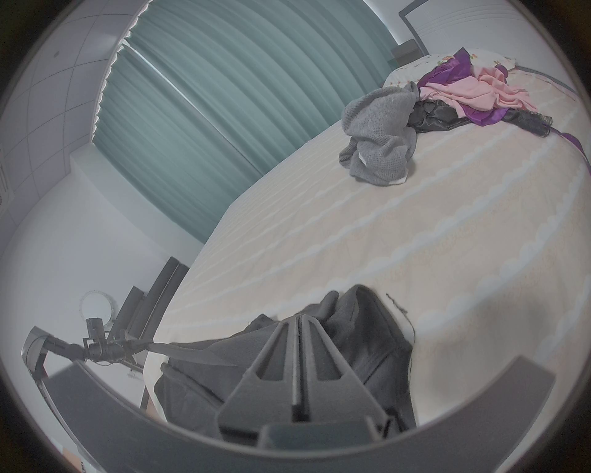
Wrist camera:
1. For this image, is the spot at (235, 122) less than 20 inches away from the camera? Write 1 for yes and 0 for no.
0
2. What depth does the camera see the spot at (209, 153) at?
56.0 inches.
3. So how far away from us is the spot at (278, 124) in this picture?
46.9 inches.
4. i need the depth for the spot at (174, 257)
78.3 inches.
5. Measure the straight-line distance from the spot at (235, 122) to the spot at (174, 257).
77.7 inches.
